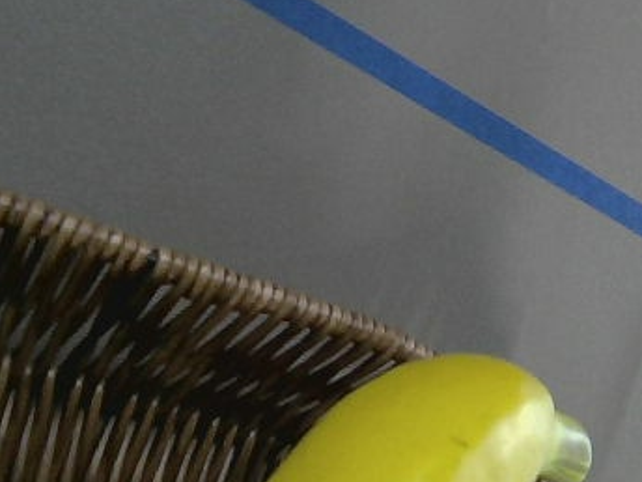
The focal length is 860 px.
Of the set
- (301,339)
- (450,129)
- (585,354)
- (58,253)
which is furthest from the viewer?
(585,354)

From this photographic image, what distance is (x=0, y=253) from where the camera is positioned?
173 millimetres

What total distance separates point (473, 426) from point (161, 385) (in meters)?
0.081

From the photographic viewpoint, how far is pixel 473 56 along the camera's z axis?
266 millimetres

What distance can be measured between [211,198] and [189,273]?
1.99 inches

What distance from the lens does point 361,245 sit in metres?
0.250

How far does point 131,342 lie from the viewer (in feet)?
0.656

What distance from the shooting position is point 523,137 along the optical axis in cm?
27.6

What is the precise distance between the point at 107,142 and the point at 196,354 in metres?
0.058

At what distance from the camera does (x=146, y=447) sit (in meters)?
0.218

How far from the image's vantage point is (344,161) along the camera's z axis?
247 mm

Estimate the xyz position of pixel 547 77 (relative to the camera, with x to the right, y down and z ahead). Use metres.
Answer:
(0.072, -0.052, 0.279)

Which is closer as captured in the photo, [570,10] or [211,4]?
[211,4]

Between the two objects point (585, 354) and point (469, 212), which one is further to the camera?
point (585, 354)

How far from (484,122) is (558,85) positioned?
32 millimetres

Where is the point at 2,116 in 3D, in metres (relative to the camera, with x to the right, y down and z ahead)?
(-0.076, -0.029, 0.204)

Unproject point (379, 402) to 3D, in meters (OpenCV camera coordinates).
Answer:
(0.012, 0.033, 0.173)

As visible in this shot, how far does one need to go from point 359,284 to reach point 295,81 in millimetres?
60

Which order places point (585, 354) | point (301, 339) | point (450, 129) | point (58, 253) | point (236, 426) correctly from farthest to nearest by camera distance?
point (585, 354)
point (450, 129)
point (236, 426)
point (301, 339)
point (58, 253)

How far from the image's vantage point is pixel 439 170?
0.262 m

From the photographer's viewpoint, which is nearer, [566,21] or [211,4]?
[211,4]

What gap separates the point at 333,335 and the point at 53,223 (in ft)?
0.226

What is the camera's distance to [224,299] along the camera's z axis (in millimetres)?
187
